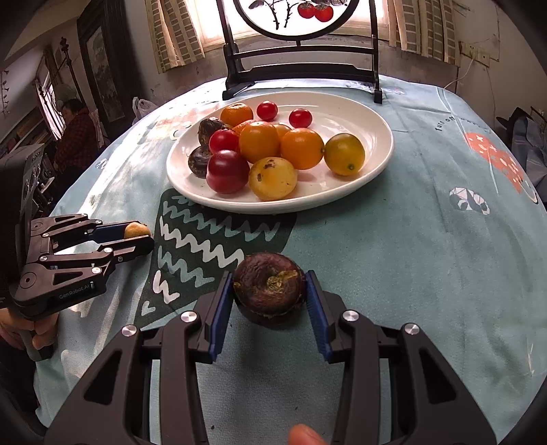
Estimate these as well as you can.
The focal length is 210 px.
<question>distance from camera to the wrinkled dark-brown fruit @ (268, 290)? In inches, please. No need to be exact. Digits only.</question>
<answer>4</answer>
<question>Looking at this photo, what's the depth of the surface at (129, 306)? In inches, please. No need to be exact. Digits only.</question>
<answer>5</answer>
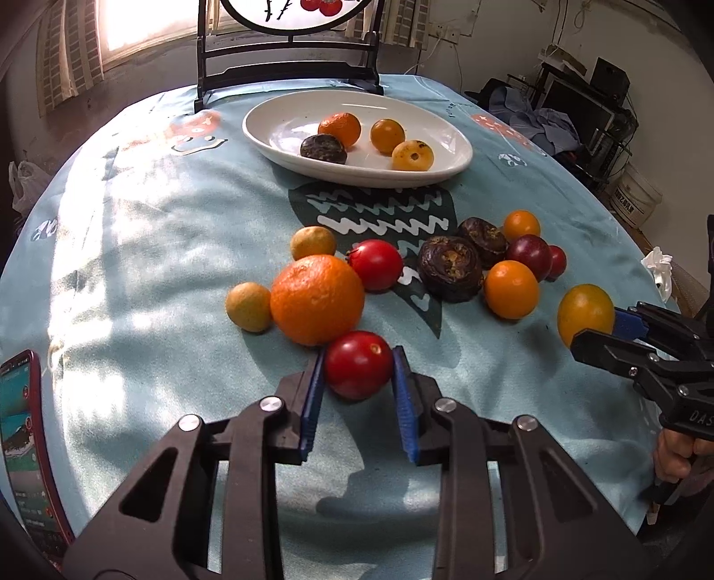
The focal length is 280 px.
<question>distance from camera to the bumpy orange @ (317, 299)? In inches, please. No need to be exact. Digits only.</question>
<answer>5</answer>
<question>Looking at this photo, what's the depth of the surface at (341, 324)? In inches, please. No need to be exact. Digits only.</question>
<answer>5</answer>
